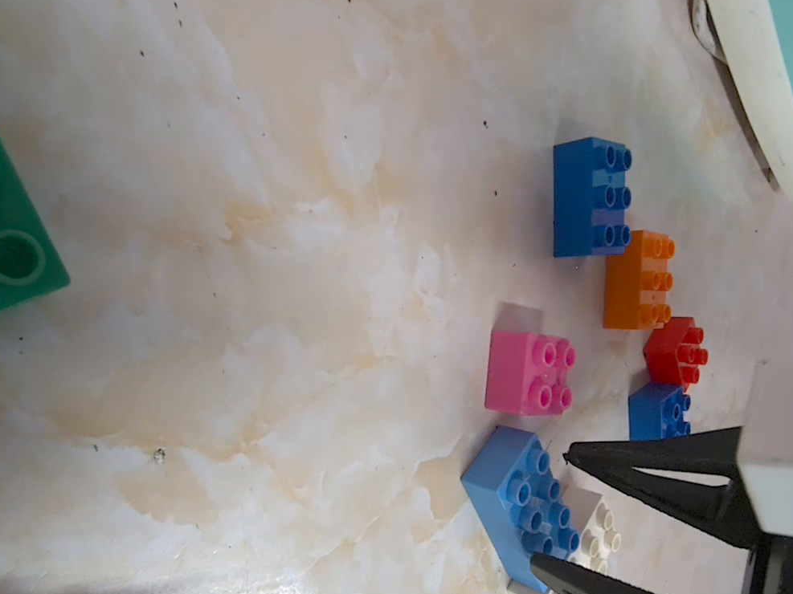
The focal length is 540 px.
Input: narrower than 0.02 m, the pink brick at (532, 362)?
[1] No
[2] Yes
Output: [1]
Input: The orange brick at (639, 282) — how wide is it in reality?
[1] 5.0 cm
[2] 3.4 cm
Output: [2]
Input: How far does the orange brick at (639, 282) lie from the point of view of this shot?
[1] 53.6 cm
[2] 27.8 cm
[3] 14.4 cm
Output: [2]
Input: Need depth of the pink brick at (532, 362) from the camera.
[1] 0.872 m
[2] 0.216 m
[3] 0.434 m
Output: [2]
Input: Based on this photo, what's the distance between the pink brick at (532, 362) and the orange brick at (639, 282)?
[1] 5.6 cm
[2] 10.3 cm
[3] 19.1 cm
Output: [2]
